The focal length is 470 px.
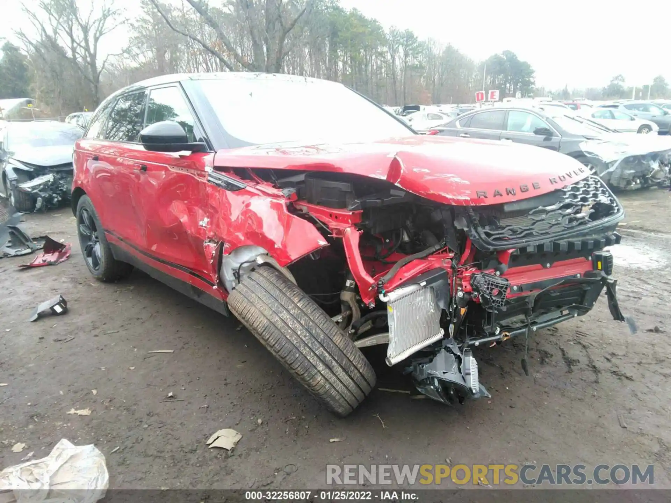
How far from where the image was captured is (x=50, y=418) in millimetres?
2650

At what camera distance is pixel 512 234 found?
7.35 ft

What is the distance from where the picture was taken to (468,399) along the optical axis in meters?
2.58

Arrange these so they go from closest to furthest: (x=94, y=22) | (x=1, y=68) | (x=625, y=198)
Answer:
(x=625, y=198) → (x=94, y=22) → (x=1, y=68)

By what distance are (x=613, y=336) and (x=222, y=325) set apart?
9.72ft

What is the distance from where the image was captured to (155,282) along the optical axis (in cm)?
485

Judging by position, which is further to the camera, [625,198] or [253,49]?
[253,49]

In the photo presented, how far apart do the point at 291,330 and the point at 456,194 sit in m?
1.01

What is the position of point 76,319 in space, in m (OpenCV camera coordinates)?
(-2.21, 0.58, 4.00)

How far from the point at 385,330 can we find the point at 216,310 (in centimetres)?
118

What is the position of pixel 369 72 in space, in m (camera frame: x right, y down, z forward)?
(2.78, -14.43, 37.78)

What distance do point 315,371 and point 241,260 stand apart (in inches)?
34.1

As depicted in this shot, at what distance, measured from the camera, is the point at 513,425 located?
97.1 inches

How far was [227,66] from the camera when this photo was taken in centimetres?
1043

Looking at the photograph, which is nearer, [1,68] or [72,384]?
[72,384]

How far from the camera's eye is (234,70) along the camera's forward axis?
1343 cm

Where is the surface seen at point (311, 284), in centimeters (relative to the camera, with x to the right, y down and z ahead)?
(-14, 19, 274)

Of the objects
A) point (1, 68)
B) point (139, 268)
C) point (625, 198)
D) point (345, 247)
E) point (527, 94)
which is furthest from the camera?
point (527, 94)

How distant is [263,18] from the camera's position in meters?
10.4

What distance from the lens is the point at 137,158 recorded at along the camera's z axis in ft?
11.6

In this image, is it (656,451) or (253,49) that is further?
(253,49)

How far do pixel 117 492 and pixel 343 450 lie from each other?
3.44 ft

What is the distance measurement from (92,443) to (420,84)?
47.3 meters
